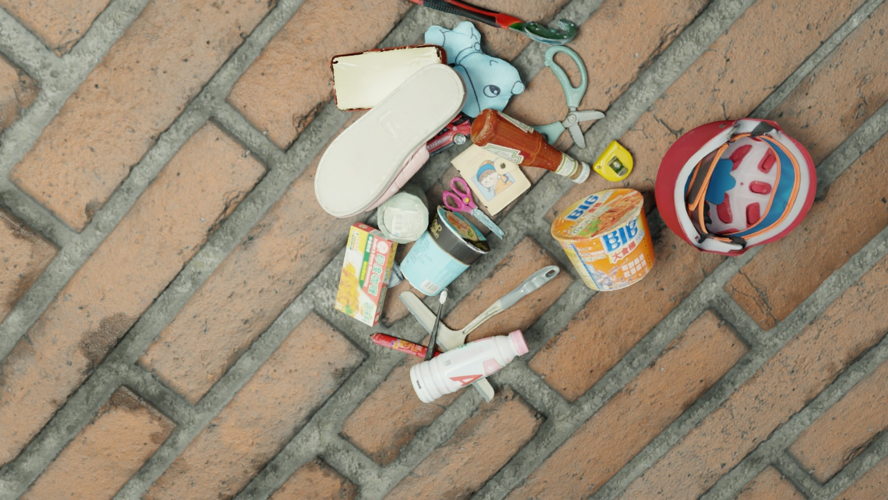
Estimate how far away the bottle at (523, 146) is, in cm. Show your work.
Opposite edges: (473, 121), (588, 177)
Physical size ≈ 20.0 cm
Size in pixels = √((588 - 473)² + (177 - 121)²) = 128 px
Focal length ≈ 640 px
Depth = focal length × physical size / size in pixels = 640 × 20.0 / 128 = 100.0 cm
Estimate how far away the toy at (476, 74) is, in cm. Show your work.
Opposite edges: (454, 27), (501, 111)
Physical size ≈ 14.7 cm
Size in pixels = √((501 - 454)² + (111 - 27)²) = 96 px
Depth = focal length × physical size / size in pixels = 640 × 14.7 / 96 = 98.0 cm
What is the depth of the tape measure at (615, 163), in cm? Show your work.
Opposite edges: (627, 149), (604, 178)
Physical size ≈ 6.0 cm
Size in pixels = √((627 - 604)² + (178 - 149)²) = 37 px
Depth = focal length × physical size / size in pixels = 640 × 6.0 / 37 = 103.8 cm
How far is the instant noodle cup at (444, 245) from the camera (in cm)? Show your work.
Opposite edges: (409, 283), (470, 222)
Physical size ≈ 14.0 cm
Size in pixels = √((470 - 409)² + (283 - 222)²) = 86 px
Depth = focal length × physical size / size in pixels = 640 × 14.0 / 86 = 104.2 cm
